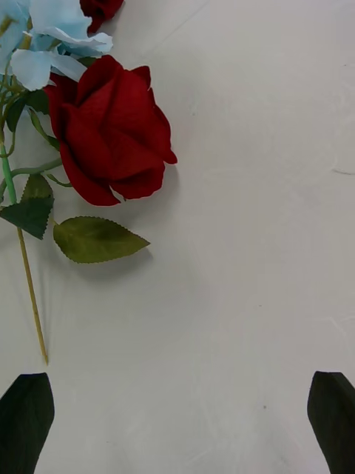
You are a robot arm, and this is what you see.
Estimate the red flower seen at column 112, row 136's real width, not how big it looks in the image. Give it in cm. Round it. 7
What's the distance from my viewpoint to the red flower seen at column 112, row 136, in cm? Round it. 17
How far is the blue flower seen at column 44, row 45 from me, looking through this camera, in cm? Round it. 17
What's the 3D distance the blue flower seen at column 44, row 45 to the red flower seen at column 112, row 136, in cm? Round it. 7
